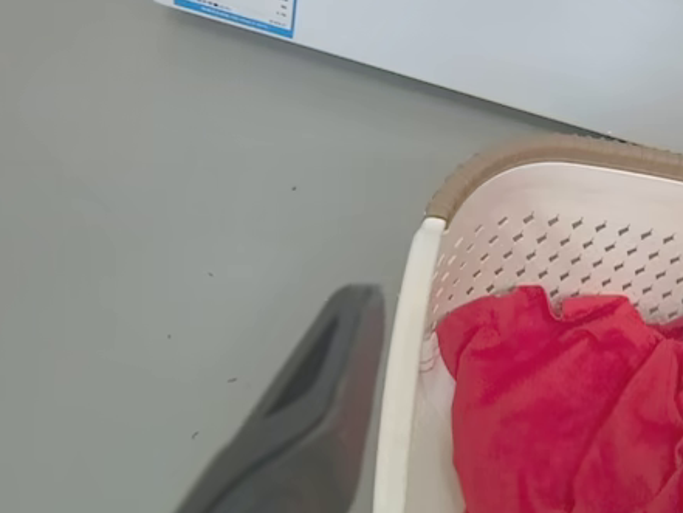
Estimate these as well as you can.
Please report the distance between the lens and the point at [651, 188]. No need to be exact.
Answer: Roughly 370 mm.
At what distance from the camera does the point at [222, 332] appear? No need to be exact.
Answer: Roughly 418 mm.
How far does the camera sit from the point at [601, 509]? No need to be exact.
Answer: The camera is 369 mm from the point at [601, 509].
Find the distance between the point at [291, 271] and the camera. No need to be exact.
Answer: The camera is 438 mm from the point at [291, 271].
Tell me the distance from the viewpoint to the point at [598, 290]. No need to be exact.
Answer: About 427 mm.
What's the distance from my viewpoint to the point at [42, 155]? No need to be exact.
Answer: Estimated at 448 mm.
